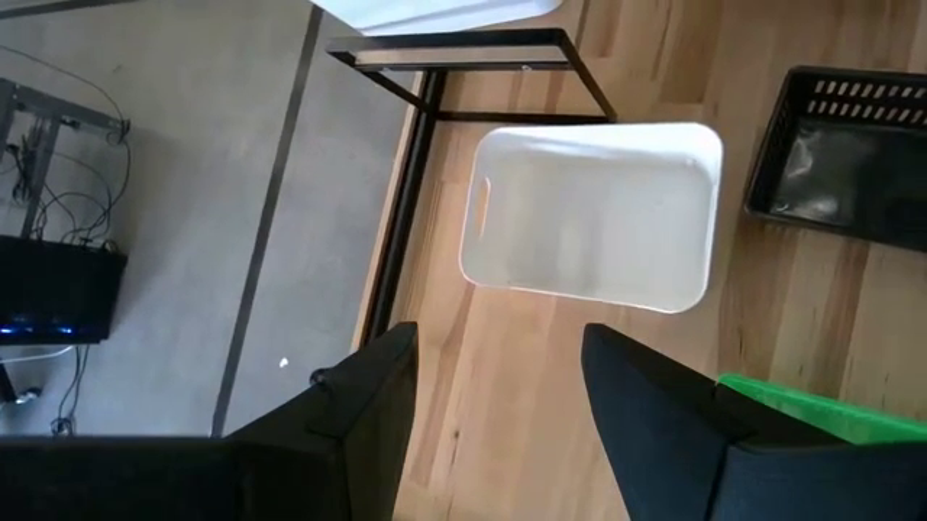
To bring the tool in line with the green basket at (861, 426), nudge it right.
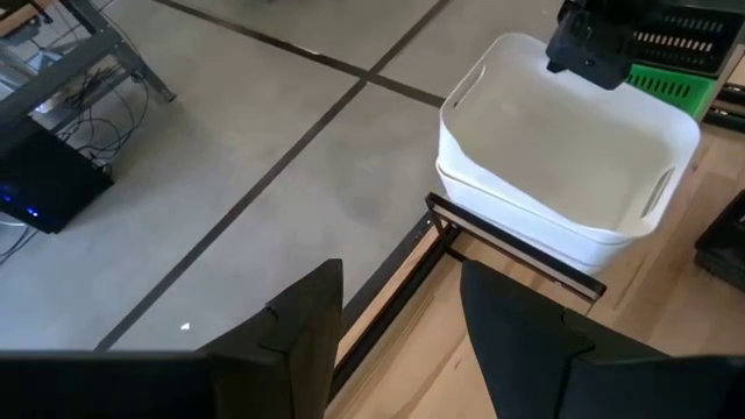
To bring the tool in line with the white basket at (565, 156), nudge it right.
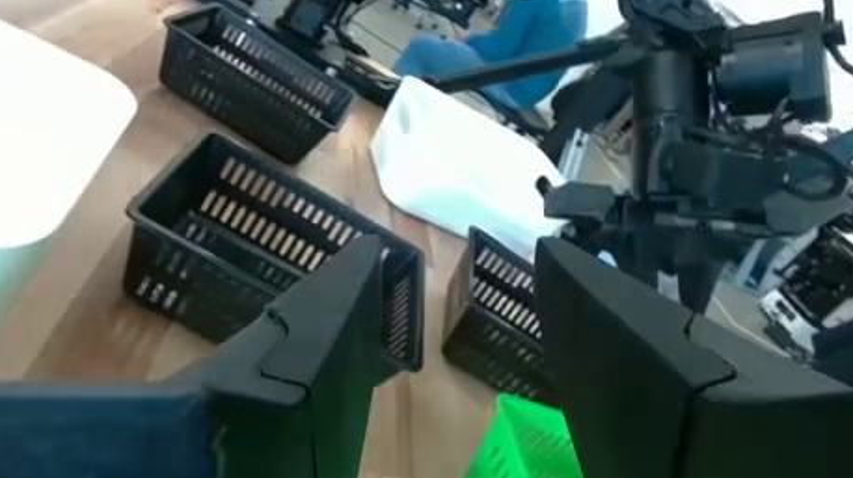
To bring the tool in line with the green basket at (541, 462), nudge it right.
